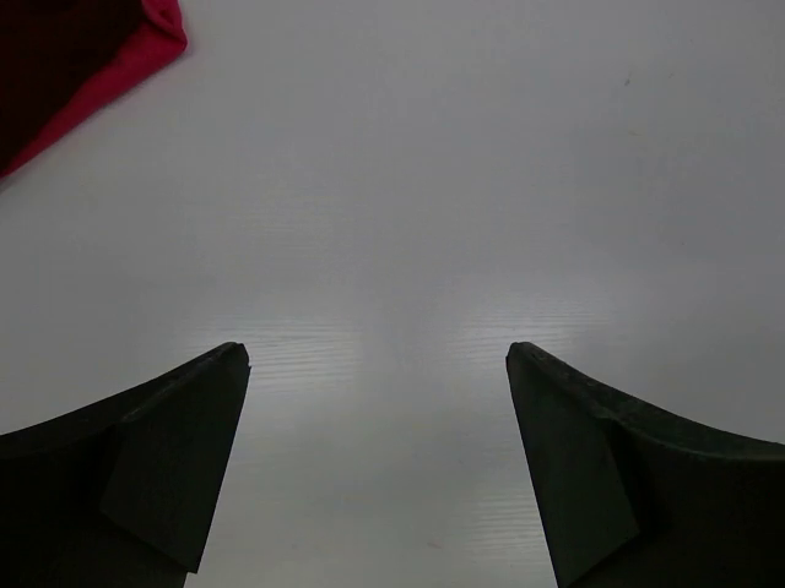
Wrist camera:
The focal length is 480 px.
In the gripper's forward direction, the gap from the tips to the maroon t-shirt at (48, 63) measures 27.1 cm.
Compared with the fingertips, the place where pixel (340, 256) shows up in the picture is higher.
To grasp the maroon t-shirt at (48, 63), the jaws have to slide left.
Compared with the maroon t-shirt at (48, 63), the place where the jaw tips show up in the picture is lower.
